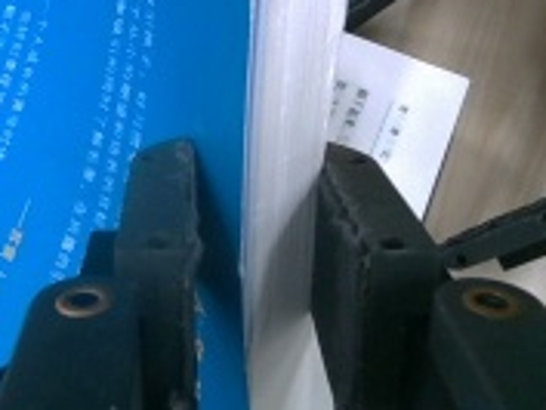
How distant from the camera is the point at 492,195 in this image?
235 millimetres

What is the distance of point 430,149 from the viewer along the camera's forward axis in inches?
7.52

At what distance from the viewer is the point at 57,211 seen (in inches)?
7.17

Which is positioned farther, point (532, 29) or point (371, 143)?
point (532, 29)

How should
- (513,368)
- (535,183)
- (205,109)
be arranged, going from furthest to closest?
1. (535,183)
2. (205,109)
3. (513,368)

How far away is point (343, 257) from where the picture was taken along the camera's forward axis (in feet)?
0.288

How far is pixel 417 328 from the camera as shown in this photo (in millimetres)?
82

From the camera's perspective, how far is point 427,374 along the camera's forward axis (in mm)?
81

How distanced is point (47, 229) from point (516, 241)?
0.131m

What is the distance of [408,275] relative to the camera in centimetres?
8.0

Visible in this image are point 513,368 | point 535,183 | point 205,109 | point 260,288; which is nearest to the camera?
point 513,368

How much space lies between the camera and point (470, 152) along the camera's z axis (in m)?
0.236

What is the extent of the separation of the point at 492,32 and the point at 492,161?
4.8 centimetres

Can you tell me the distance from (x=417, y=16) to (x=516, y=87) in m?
0.042

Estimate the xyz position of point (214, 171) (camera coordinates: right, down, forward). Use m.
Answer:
(-0.010, -0.006, 0.114)

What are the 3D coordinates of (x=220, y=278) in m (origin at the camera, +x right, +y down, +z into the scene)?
(-0.008, 0.011, 0.103)

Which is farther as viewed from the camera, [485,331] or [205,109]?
[205,109]

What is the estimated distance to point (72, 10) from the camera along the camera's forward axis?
185mm

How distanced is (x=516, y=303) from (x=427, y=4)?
0.622ft

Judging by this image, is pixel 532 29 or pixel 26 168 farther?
pixel 532 29

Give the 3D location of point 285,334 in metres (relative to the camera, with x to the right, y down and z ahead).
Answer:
(0.002, 0.020, 0.108)

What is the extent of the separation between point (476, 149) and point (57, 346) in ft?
0.646
